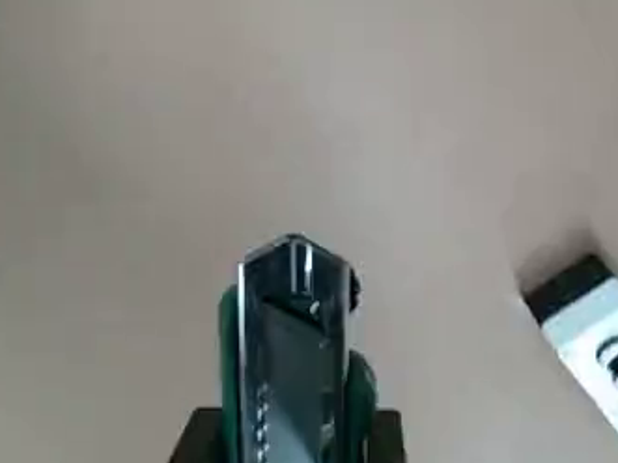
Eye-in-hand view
<question>So how far is the point at x=98, y=223 from the point at x=224, y=462 (inches)?</question>
<answer>14.4 inches</answer>
<question>So how far is the point at x=314, y=252 from the point at x=561, y=155 (inches)?</question>
<answer>16.8 inches</answer>
<question>So how far is the point at x=223, y=66 from the point at x=562, y=221 (inches)?</question>
<answer>11.3 inches</answer>
<question>Which has the lower depth value, the point at x=561, y=155 or the point at x=224, y=462?</question>
<answer>the point at x=224, y=462</answer>
<question>The point at x=314, y=252: less than 7.4 inches from camera? Yes or no?</question>
<answer>yes</answer>
